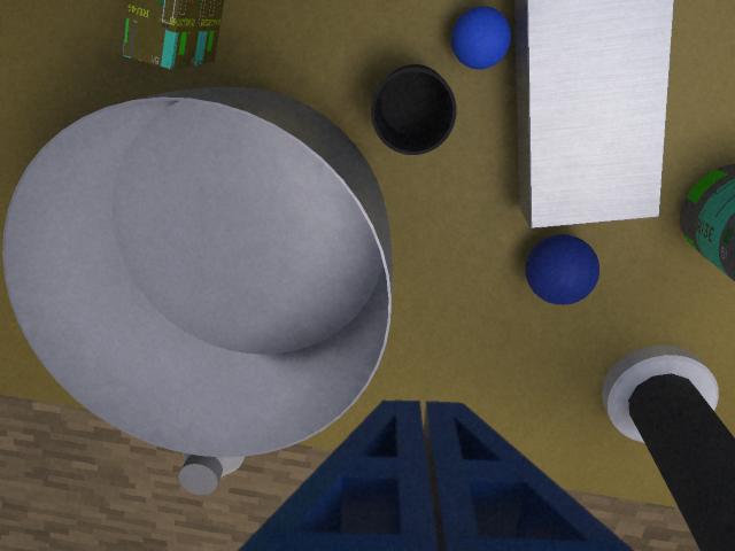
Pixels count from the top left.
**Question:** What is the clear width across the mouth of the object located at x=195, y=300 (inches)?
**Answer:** 9.5

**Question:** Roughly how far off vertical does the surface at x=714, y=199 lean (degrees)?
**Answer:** 0

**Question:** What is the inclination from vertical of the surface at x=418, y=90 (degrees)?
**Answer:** 90

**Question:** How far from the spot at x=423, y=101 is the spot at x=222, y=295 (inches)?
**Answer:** 9.2

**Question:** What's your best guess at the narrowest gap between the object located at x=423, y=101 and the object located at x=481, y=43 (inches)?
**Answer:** 0.6

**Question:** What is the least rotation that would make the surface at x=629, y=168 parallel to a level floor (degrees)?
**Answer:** 0

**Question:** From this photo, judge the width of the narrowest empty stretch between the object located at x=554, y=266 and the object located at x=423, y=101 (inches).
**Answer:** 4.5

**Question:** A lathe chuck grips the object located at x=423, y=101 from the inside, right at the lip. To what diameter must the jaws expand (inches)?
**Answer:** 2.0

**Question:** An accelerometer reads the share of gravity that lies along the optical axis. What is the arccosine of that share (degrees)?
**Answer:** 23

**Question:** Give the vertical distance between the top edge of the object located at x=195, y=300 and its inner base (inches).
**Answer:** 5.0

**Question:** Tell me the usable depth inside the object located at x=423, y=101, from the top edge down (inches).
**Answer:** 2.1

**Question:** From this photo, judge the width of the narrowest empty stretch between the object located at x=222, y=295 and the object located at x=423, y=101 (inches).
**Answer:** 0.9

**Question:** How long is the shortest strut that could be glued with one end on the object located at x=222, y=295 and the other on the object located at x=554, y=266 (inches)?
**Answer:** 4.1

